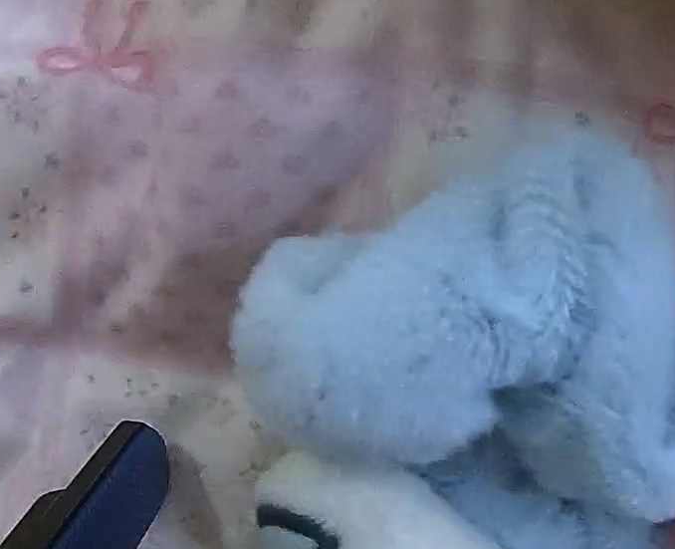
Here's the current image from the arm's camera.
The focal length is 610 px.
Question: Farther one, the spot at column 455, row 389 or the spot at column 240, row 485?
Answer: the spot at column 240, row 485

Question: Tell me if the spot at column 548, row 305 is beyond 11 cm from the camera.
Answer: no

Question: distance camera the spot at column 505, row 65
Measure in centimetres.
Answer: 10.7 cm

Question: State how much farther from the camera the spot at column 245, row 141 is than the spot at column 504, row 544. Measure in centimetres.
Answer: 3.2 cm

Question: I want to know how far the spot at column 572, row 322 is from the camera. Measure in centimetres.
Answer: 6.5 cm

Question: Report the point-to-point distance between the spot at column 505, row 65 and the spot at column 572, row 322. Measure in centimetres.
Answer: 6.1 cm

